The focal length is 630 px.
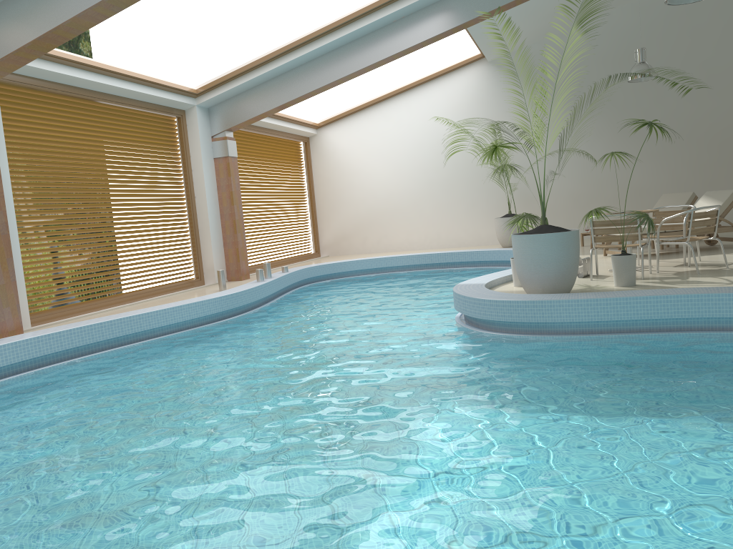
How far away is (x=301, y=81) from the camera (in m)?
10.5

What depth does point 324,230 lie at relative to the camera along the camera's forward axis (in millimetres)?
16005

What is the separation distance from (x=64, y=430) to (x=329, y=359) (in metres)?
2.18

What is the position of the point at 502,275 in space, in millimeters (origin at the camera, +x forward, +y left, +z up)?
(7831, -1673, -13)

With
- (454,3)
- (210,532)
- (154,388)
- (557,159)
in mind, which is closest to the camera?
(210,532)

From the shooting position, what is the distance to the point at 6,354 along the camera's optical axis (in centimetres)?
595

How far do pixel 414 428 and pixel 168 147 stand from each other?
8.60 meters

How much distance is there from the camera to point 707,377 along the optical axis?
4098 mm

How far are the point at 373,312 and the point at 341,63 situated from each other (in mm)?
4490

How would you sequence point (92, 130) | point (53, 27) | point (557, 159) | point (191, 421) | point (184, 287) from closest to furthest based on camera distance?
1. point (191, 421)
2. point (53, 27)
3. point (92, 130)
4. point (184, 287)
5. point (557, 159)

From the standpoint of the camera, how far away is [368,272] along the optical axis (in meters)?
13.0

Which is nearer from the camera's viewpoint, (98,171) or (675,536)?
(675,536)

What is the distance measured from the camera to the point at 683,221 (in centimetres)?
782

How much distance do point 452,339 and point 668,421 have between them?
2.71 metres

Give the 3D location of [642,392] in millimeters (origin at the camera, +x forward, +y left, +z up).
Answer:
(3913, -1701, -726)

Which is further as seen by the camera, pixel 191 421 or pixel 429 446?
pixel 191 421

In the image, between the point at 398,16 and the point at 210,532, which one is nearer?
the point at 210,532

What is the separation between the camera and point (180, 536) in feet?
8.51

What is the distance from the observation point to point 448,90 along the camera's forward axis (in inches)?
577

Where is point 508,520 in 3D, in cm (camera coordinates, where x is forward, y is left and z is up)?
(249, -56, -96)

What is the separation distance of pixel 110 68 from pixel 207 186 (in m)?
2.76

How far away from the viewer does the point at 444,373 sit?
476 cm

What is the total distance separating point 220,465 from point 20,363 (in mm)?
3860
